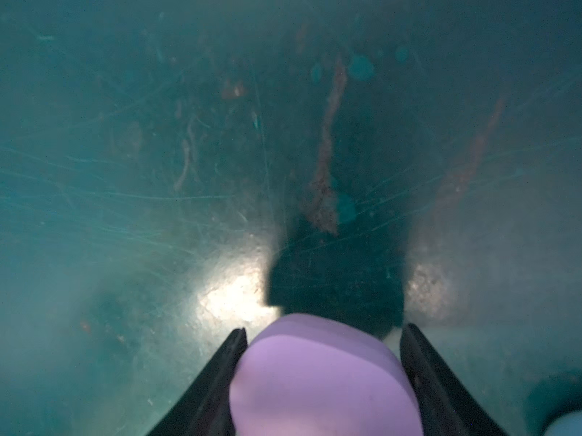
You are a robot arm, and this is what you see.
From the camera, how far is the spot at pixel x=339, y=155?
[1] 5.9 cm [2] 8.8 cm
2
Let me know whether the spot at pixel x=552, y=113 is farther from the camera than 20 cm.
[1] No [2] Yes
1
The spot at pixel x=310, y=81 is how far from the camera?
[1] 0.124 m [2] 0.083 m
2
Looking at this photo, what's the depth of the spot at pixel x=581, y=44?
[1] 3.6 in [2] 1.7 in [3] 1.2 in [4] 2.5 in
4
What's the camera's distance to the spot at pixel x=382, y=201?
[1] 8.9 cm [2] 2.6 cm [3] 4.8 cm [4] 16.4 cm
1
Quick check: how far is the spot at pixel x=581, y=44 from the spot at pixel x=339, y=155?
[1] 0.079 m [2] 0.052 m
1
